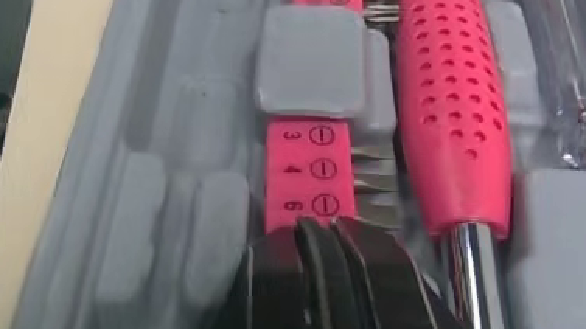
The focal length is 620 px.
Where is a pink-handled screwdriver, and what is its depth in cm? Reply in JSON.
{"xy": [451, 101], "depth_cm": 12.1}
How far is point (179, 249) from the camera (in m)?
0.113
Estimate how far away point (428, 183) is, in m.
0.113
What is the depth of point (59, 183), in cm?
11.2
